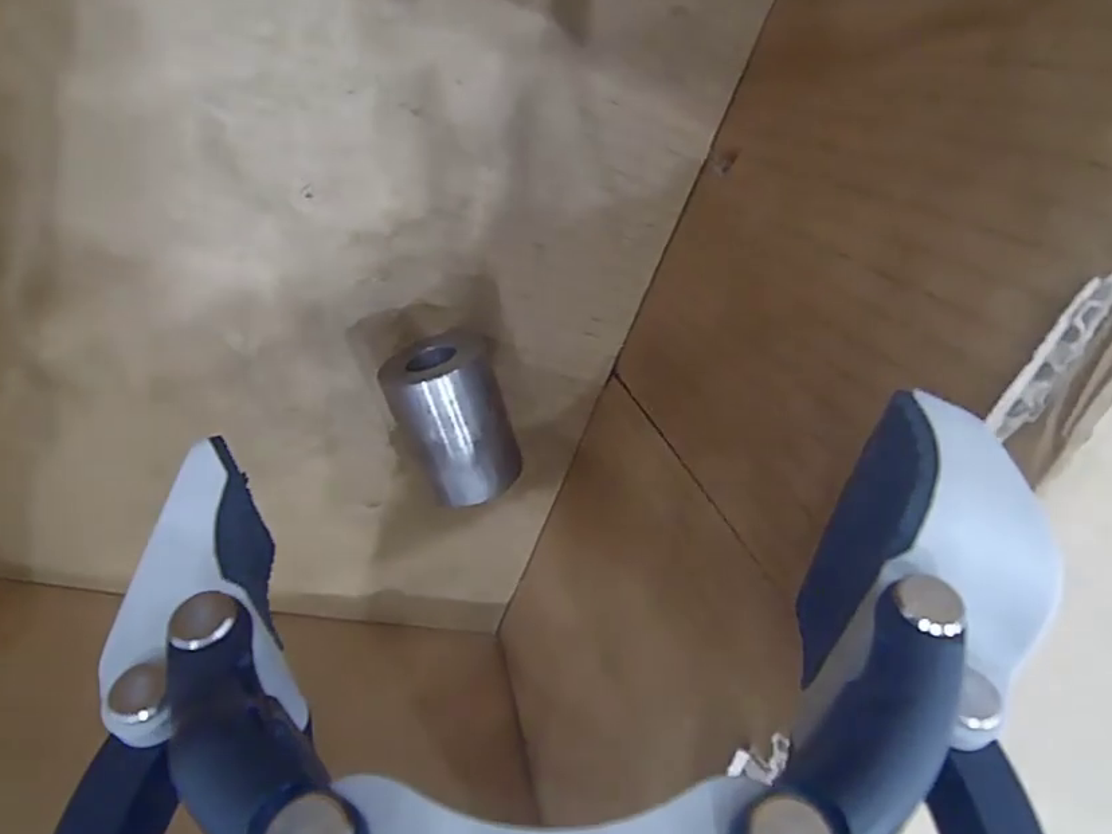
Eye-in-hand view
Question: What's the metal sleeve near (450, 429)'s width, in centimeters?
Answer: 3.4 centimeters

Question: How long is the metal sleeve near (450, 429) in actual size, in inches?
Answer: 2.3 inches

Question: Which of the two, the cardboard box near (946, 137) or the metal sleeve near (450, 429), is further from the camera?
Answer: the metal sleeve

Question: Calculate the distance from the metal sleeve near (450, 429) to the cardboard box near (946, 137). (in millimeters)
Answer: 161 millimeters

